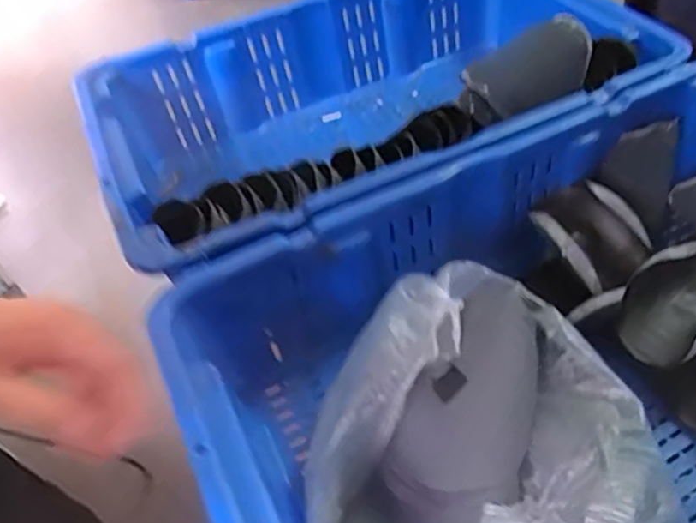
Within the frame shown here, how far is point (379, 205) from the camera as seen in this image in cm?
60.8

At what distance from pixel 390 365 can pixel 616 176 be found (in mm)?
414

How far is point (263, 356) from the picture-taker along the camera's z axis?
640mm

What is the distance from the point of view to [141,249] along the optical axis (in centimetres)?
59.5

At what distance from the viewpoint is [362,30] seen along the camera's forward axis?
972mm

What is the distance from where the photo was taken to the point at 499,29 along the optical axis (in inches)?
38.74

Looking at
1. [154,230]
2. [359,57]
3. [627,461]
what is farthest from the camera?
[359,57]

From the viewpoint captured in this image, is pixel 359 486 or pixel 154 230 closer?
pixel 359 486

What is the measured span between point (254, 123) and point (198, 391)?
59.5 cm

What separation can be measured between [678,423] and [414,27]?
0.743 meters

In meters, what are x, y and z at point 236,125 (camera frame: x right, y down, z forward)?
(-0.173, -0.214, 0.983)

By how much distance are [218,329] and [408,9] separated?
2.169 feet

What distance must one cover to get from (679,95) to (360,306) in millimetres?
460

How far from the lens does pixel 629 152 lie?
685 mm

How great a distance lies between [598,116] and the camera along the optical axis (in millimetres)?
636

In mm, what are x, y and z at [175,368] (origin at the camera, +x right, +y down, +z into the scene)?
(-133, 83, 495)

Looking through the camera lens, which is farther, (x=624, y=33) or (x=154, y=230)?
(x=624, y=33)

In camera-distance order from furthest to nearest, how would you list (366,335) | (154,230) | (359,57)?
(359,57)
(154,230)
(366,335)

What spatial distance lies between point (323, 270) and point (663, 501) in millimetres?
344

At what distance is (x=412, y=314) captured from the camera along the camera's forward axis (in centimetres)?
51.8

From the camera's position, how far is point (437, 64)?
42.08 inches

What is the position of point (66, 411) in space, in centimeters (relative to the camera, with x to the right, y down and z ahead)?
(-16.0, 8.5, 36.9)

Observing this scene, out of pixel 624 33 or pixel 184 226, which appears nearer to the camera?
pixel 184 226
